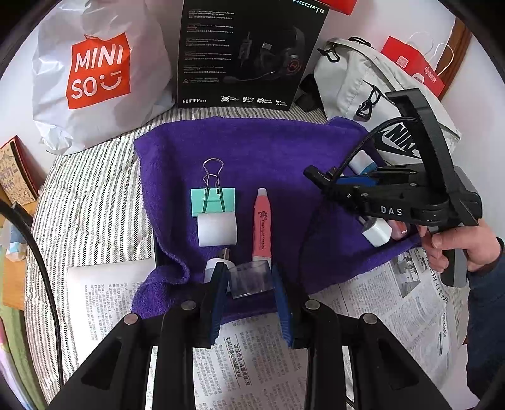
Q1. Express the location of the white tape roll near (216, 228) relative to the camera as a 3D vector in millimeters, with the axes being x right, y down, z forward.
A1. (-26, 7, 151)

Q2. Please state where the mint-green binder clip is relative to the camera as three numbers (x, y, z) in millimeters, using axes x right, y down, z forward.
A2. (-38, -18, 176)

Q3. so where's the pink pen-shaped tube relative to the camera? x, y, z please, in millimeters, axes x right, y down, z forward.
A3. (11, 13, 172)

